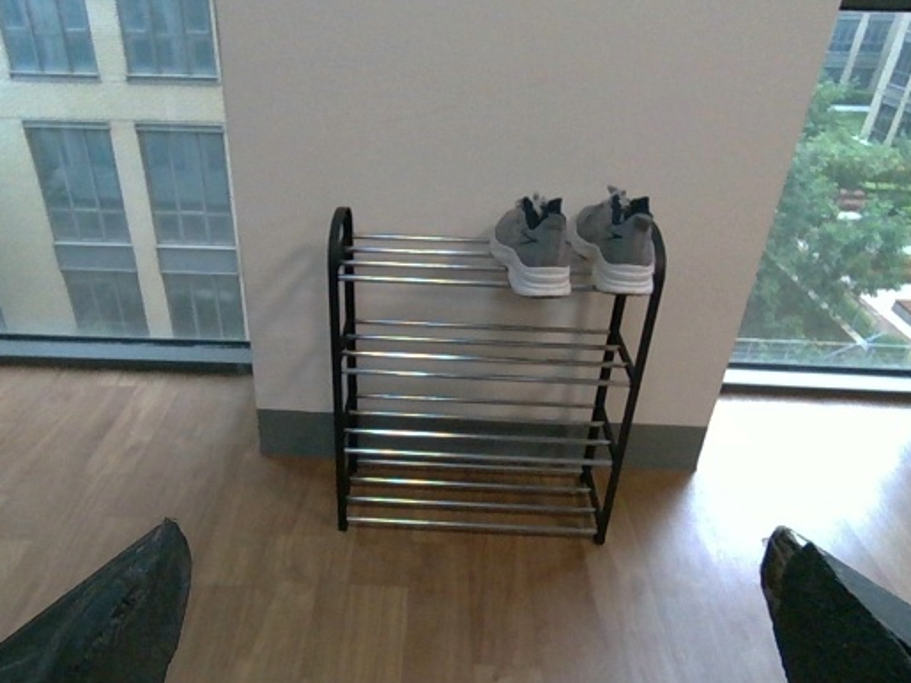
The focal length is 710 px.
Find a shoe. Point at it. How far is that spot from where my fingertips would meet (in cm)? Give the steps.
Where the fingertips would meet: pixel (468, 545), depth ≈ 10.2 cm
Shoe: pixel (526, 241), depth ≈ 99.7 cm
Ahead = object depth − fingertip depth = 99.7 − 10.2 = 89.5 cm
Right of the fingertips ≈ 16.0 cm
Down from the fingertips ≈ -24.0 cm
Straight-line distance = √(ahead² + right² + down²) = √(89.5² + 16.0² + (-24.0)²) = 94.0 cm
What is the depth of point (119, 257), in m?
1.723
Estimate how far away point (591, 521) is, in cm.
121.3
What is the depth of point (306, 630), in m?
1.023
